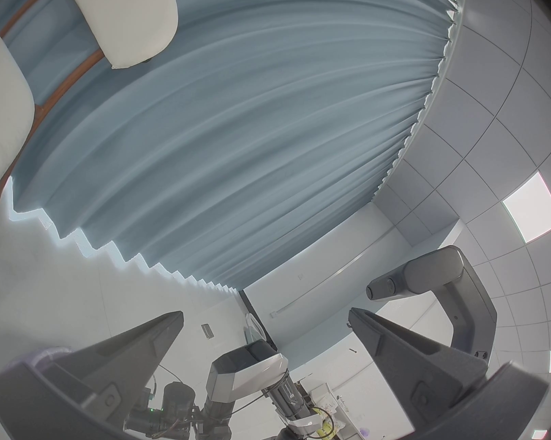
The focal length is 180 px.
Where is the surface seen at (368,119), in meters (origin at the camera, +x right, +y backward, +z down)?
(0.616, -1.005, -0.663)

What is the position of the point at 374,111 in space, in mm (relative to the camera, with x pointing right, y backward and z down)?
(675, -997, -728)

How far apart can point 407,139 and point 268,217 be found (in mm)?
2022

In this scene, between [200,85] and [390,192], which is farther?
[390,192]

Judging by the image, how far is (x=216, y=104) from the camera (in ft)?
1.608

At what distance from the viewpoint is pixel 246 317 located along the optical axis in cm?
221.7

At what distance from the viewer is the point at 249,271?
216.4 centimetres

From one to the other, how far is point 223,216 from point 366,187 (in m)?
2.004

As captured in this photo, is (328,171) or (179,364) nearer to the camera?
(179,364)

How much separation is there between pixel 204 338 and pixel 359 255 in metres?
2.512

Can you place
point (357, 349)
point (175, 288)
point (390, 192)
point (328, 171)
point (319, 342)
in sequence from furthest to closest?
point (390, 192)
point (357, 349)
point (319, 342)
point (328, 171)
point (175, 288)

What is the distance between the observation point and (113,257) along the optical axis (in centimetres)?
67.3

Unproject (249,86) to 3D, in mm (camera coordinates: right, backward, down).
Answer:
(-78, -506, -450)

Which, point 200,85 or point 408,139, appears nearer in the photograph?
point 200,85

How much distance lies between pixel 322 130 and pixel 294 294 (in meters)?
2.317

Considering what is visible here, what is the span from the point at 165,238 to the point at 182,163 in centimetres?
52.0

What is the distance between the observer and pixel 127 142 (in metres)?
0.420

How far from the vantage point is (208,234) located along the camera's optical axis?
106.2cm

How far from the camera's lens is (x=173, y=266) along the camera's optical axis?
110.5 centimetres

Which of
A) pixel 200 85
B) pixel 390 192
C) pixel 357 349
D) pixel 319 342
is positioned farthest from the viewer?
pixel 390 192

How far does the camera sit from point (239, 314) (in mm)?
2020

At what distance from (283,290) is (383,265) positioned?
167.1cm

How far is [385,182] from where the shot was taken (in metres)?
2.555
